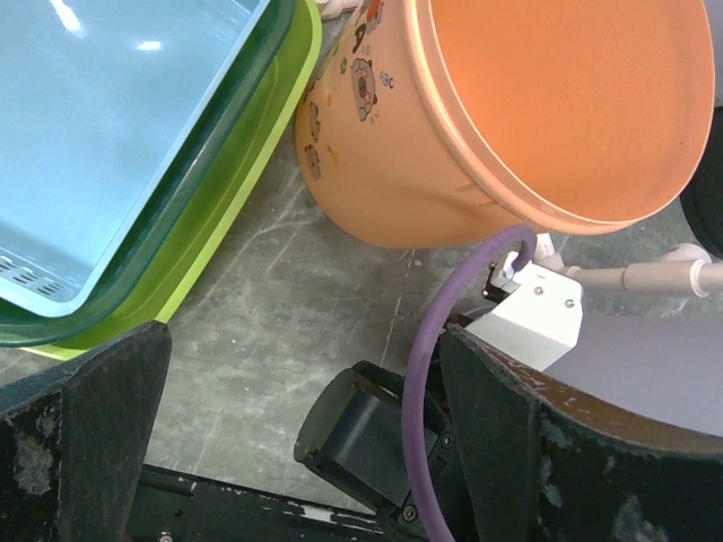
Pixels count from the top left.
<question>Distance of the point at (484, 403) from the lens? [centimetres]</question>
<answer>11.0 centimetres</answer>
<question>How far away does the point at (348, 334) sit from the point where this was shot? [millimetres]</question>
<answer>479 millimetres</answer>
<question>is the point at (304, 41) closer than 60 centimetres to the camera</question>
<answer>yep</answer>
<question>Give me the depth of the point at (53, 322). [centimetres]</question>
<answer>28.1 centimetres</answer>
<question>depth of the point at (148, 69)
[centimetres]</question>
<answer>37.0 centimetres</answer>
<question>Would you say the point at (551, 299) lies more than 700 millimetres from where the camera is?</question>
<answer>nope</answer>
